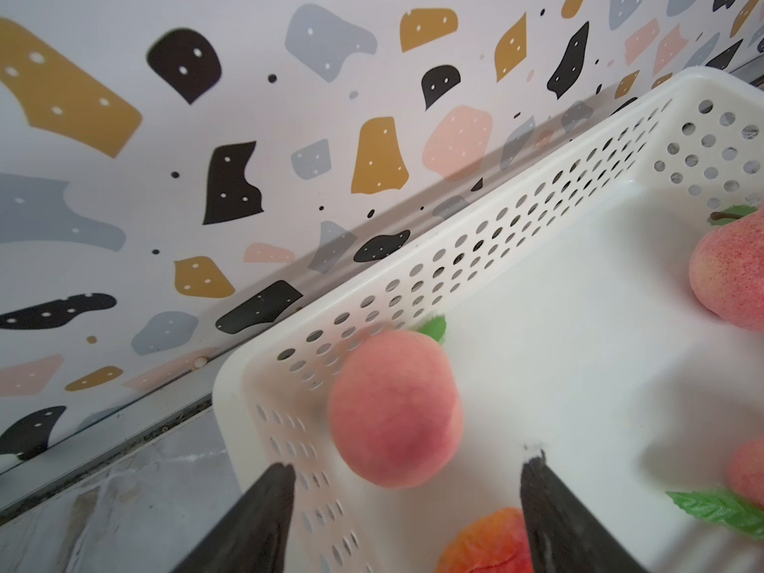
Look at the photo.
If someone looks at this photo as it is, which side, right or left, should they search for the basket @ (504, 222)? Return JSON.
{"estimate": "right"}
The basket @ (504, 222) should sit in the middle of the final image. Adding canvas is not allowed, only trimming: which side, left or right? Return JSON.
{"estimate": "left"}
